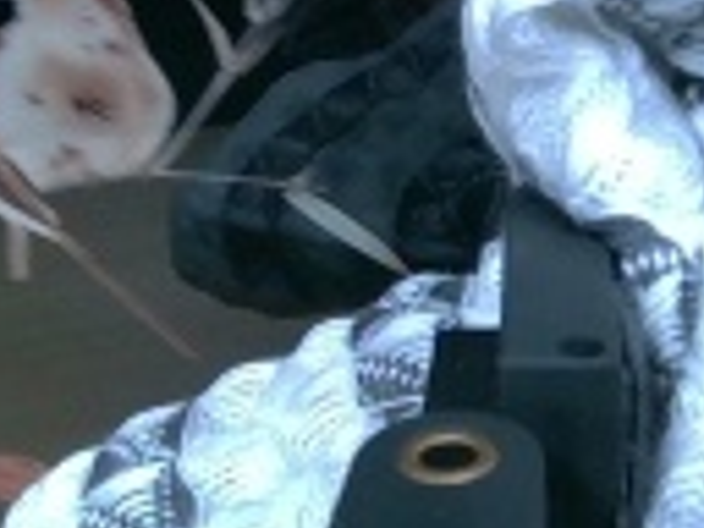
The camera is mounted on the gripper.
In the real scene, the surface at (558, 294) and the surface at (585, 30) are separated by 19 millimeters, point to point.
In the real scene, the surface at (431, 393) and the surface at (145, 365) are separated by 96 millimeters, point to point.
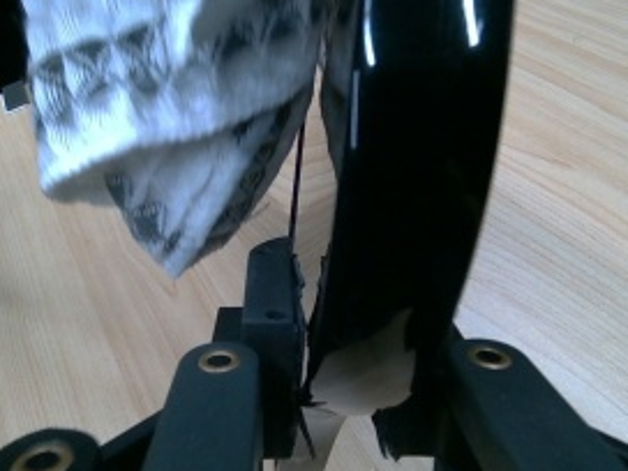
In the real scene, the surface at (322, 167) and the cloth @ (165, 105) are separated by 239 millimeters, point to point.
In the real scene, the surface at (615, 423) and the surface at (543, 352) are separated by 37 millimeters, point to point.
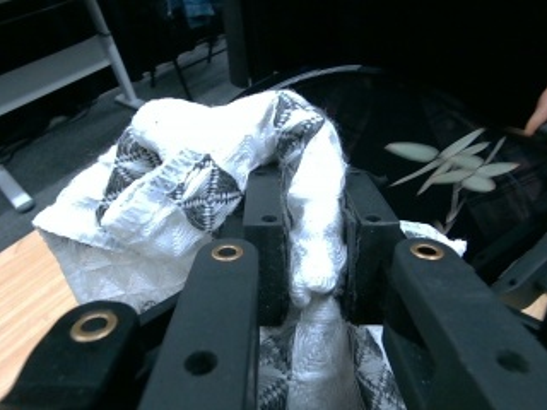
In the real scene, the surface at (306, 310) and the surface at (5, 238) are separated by 1694 millimeters, point to point.
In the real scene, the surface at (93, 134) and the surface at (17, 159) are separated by 367 millimeters, point to point.
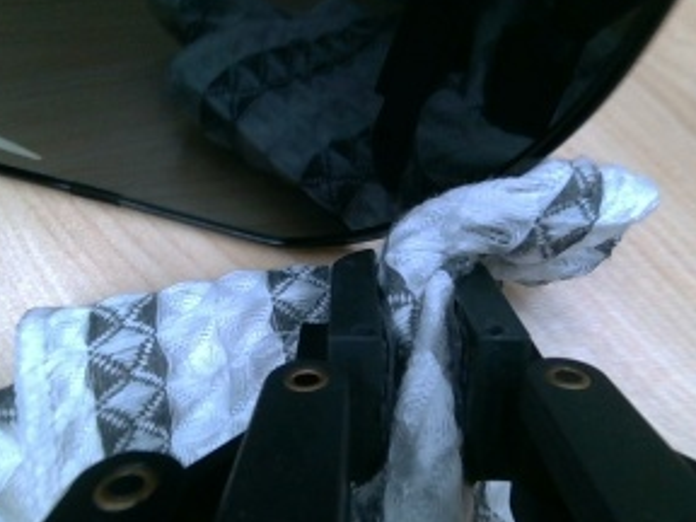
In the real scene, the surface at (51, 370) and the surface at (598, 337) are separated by 120 millimeters, point to point.
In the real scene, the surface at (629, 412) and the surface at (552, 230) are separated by 33 millimeters, point to point.
